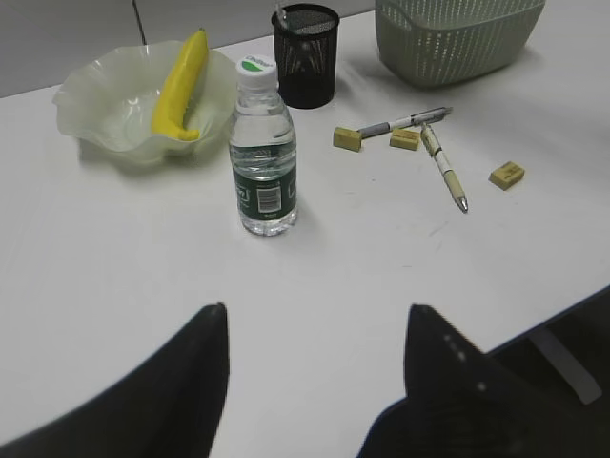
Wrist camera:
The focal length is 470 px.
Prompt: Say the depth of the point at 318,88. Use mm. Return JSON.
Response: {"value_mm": 585}

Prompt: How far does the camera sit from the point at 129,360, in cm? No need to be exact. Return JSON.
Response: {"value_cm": 37}

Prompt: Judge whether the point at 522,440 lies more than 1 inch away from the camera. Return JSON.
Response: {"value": true}

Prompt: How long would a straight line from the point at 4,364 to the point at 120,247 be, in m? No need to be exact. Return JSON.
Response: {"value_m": 0.13}

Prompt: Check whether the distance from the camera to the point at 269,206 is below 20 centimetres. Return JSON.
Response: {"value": false}

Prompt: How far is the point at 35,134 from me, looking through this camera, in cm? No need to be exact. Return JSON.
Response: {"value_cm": 57}

